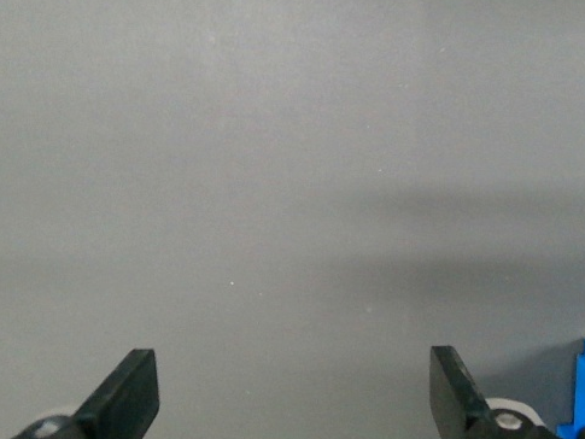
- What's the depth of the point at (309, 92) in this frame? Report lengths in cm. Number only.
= 47.4
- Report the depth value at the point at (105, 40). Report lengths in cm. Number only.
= 48.5
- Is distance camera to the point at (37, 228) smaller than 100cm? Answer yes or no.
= yes
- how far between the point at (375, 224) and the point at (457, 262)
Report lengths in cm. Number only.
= 9.9
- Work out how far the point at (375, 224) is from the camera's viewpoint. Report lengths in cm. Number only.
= 50.1
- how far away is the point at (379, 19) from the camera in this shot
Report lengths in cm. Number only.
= 44.8
